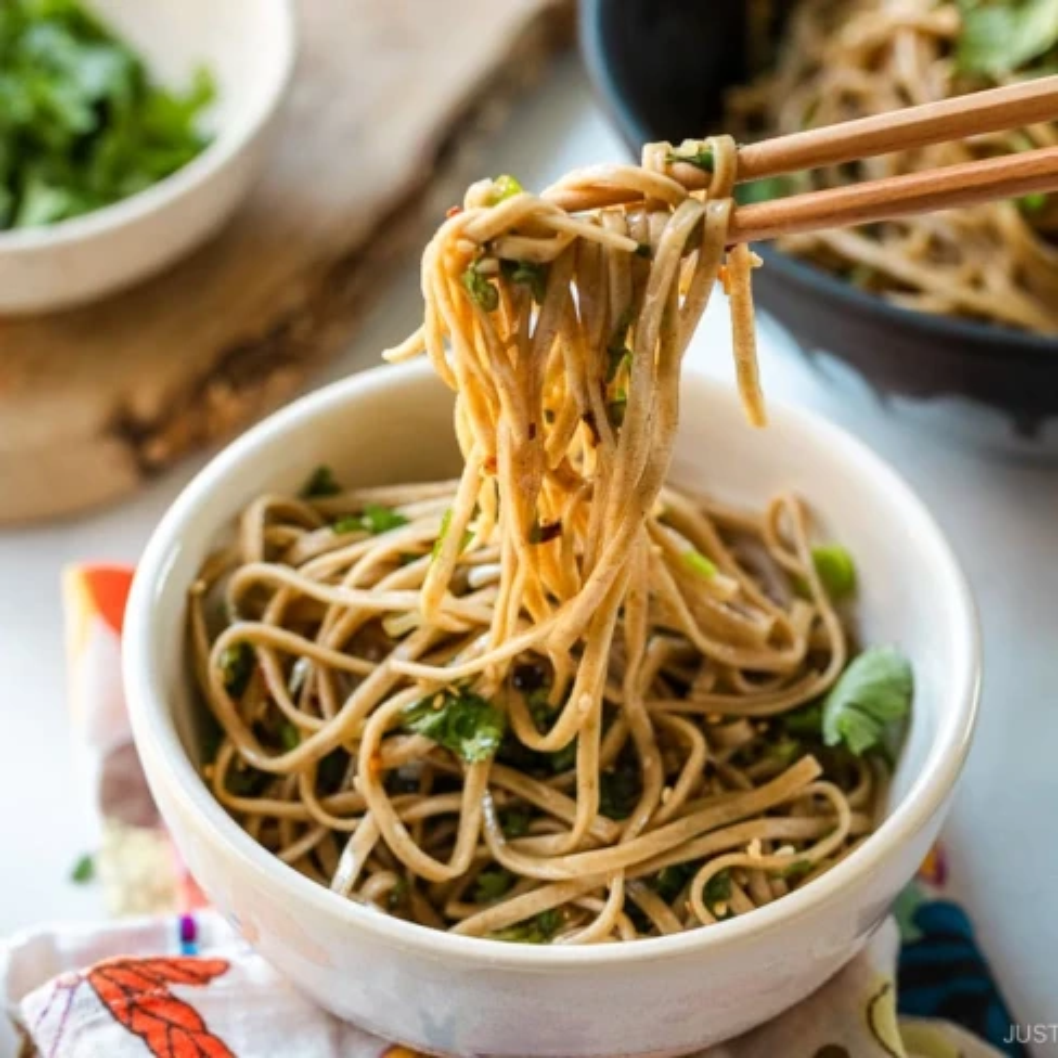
The distance between the lens and the green herb garnish @ <458, 723> is 43.1 centimetres.
The breadth of the bowl rim @ <514, 955> is about 14.5 centimetres.
The bowl rim @ <514, 955> is at a depth of 38.0 centimetres.
Going straight from the bowl rim @ <514, 955> to the green herb garnish @ <458, 723> covers 6.1 centimetres.
